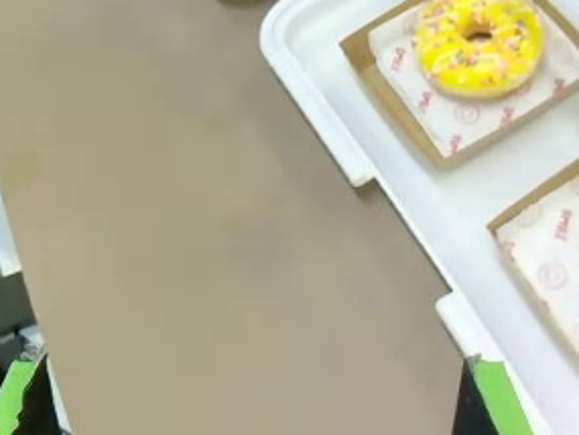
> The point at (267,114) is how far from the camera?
Roughly 56.0 centimeters from the viewpoint.
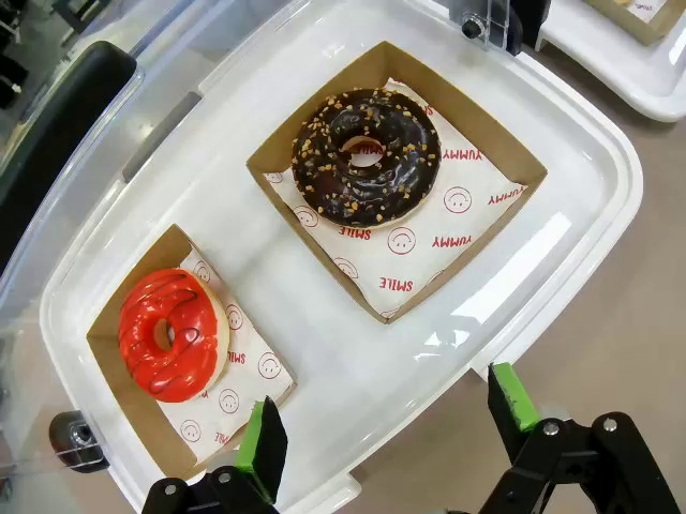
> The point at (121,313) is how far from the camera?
Roughly 24.7 centimeters from the viewpoint.
